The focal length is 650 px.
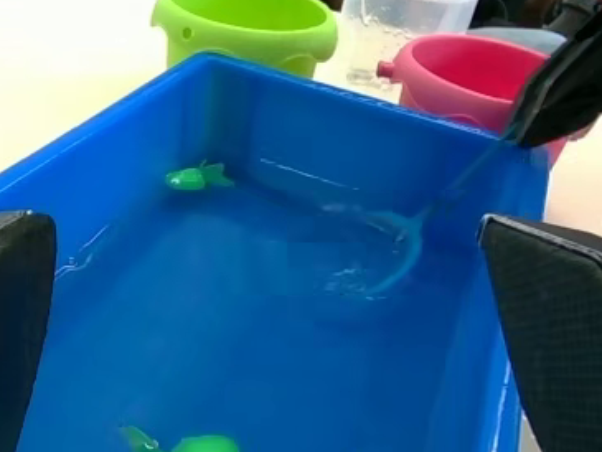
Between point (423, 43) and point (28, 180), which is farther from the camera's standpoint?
point (423, 43)

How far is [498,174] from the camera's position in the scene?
1.123ft

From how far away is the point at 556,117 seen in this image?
318 mm

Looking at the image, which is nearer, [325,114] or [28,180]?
[28,180]

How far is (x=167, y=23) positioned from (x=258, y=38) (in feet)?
0.199

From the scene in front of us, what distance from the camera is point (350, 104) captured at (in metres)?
0.366

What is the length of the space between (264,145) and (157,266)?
4.15 inches

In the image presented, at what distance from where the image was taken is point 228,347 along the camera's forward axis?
0.925 feet

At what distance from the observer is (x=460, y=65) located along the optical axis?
465 millimetres

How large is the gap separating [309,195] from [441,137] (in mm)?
81

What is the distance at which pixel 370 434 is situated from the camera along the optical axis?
0.810ft

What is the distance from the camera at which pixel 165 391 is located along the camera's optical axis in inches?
9.95

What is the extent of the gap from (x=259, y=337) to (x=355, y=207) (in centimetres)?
11.8

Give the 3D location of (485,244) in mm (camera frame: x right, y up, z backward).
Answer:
(28, -3, -103)

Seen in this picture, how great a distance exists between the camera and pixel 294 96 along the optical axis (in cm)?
37.5

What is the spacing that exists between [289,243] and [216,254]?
4.2 cm

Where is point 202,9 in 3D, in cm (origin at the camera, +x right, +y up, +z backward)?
(-7.1, 15.5, -47.0)

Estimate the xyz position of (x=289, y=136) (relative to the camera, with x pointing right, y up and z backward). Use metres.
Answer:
(-0.007, 0.052, -0.382)

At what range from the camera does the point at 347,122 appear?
0.369m
